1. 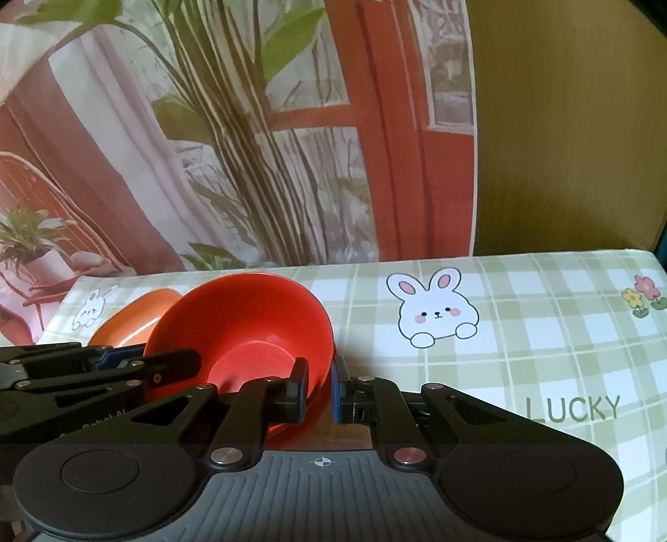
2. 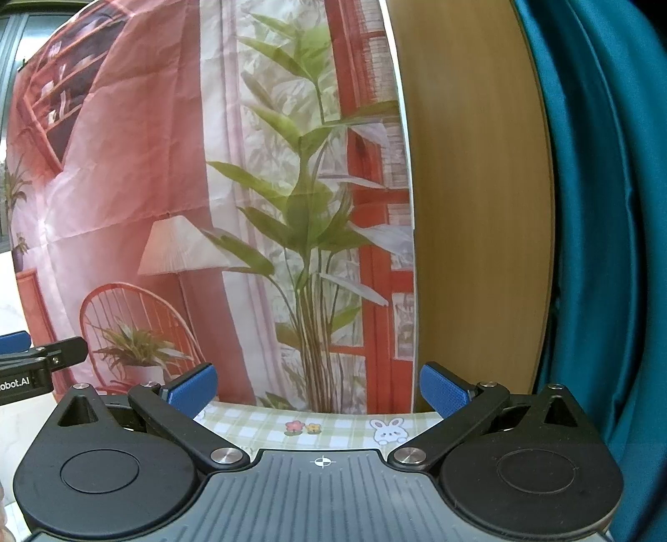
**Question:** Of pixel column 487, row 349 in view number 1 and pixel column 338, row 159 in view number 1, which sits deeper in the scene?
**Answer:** pixel column 338, row 159 in view number 1

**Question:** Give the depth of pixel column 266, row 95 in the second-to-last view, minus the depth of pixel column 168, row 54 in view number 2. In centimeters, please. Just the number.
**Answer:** -24.8

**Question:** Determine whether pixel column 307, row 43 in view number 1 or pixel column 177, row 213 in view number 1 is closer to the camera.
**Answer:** pixel column 307, row 43 in view number 1

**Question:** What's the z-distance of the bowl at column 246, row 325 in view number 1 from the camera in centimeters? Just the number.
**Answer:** 19.5

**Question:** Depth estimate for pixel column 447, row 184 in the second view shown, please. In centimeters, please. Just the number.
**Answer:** 54.5

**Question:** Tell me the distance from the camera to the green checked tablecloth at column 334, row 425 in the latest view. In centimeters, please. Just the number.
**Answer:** 63.1

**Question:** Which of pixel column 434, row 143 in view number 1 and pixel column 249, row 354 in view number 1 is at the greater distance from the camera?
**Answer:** pixel column 434, row 143 in view number 1

